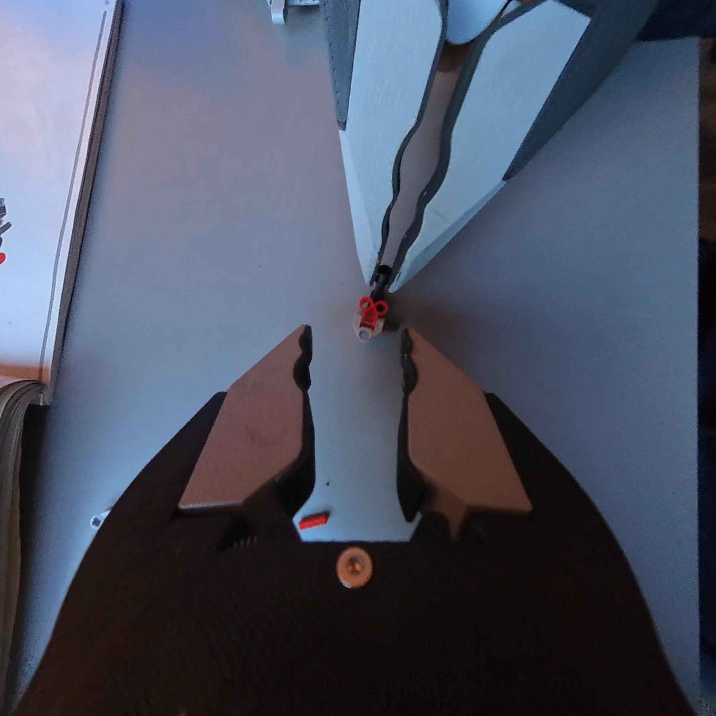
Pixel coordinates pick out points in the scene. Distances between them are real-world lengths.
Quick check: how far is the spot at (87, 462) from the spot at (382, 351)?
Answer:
18.5 cm
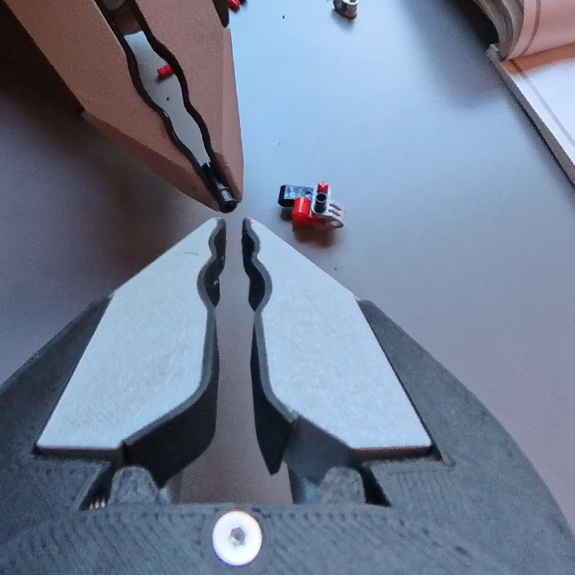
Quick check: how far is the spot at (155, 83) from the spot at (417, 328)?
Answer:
18.9 cm
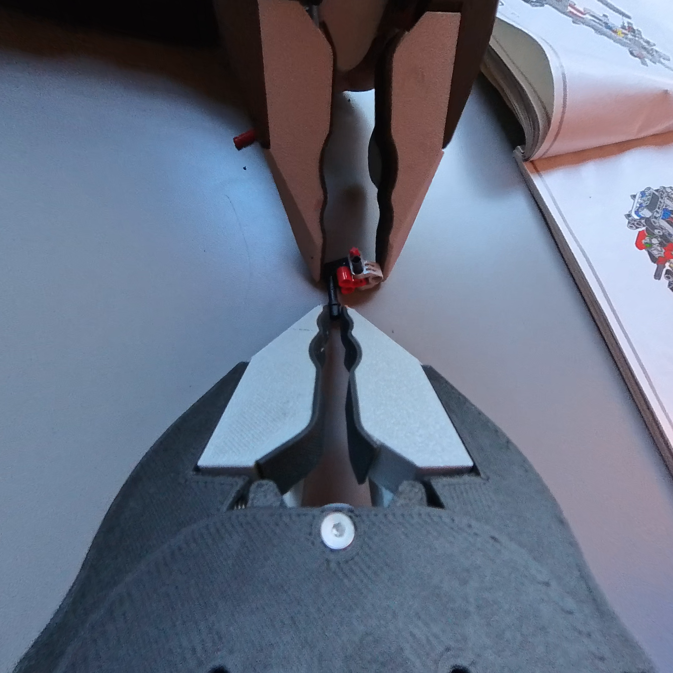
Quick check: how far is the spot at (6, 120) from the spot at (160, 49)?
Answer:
10.3 cm
